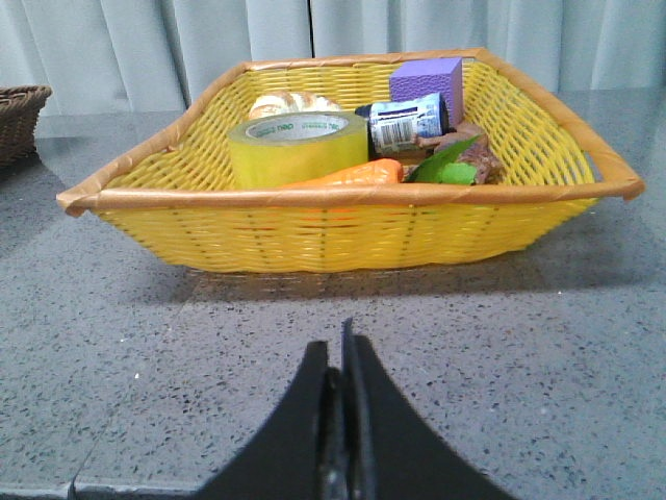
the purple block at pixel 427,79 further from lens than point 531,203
Yes.
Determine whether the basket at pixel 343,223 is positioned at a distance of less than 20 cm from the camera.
No.
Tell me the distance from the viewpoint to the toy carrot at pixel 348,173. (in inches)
Its depth is about 13.0 in.
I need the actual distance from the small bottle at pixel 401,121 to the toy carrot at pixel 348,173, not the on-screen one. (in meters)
Roughly 0.131 m in a straight line.
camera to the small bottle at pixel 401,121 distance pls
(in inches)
Close to 17.2 in.
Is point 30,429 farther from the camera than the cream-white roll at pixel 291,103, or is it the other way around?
It would be the cream-white roll at pixel 291,103.
